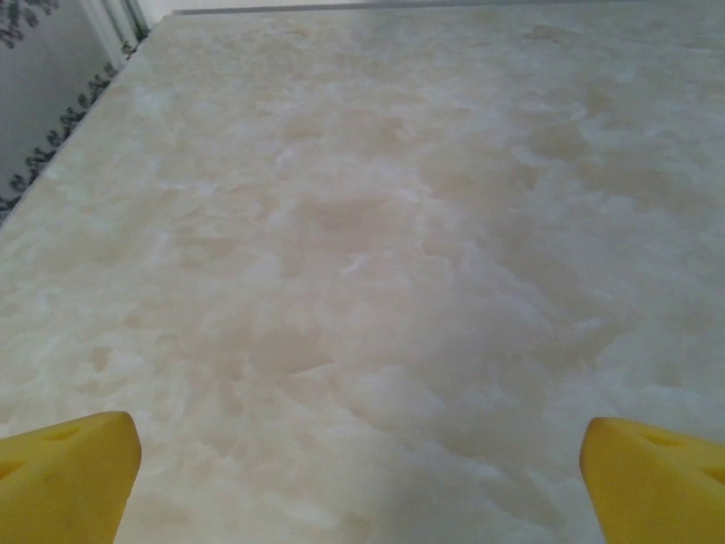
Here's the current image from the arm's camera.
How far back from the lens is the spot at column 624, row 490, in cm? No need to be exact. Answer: Estimated at 8 cm.
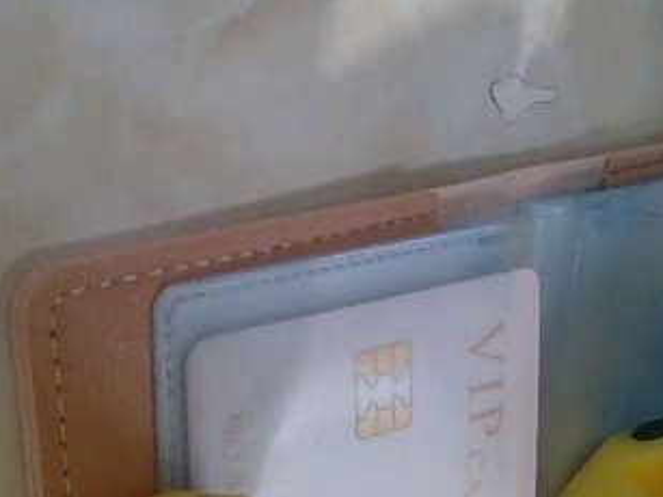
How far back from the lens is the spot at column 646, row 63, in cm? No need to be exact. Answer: Estimated at 16 cm.
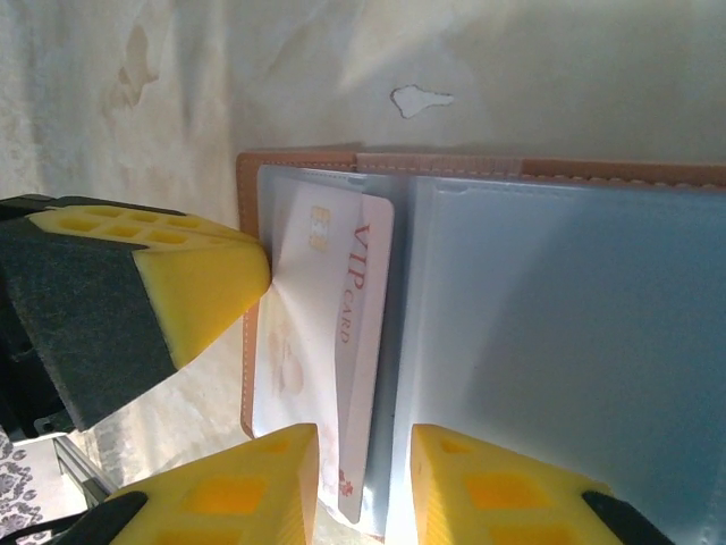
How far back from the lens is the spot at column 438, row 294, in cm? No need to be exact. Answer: Estimated at 9 cm.
